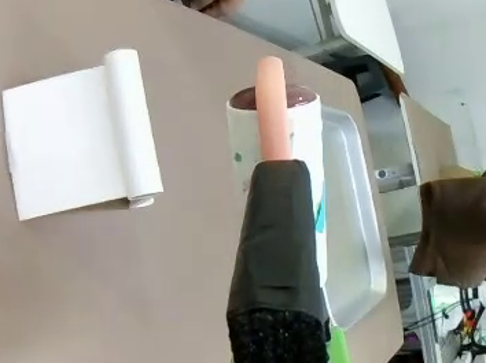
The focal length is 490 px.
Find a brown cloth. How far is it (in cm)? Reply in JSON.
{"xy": [466, 217], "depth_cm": 62.4}
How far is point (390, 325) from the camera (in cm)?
101.1
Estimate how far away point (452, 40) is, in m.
3.419
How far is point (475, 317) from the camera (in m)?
2.139
